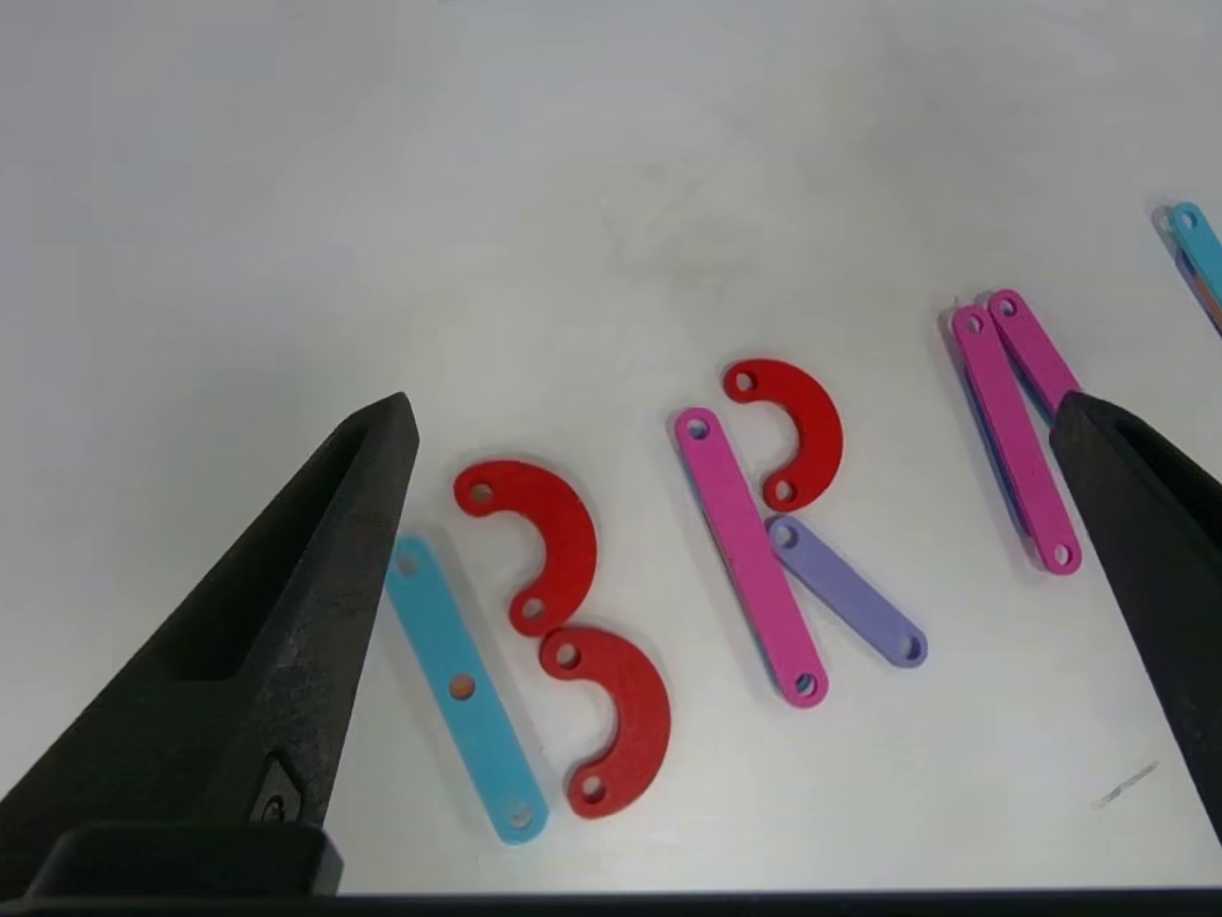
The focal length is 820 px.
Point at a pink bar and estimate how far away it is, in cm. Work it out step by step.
Pixel: (702, 437)
Edge pixels: (687, 409), (812, 706)
Apparent size = √((812 − 687)² + (706 − 409)²) = 322 px
Real size ≈ 13.1 cm
Distance = focal length × real size ÷ apparent size = 820 × 13.1 ÷ 322 = 33.4 cm
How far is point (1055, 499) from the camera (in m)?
0.371
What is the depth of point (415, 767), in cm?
30.4
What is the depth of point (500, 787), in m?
0.300
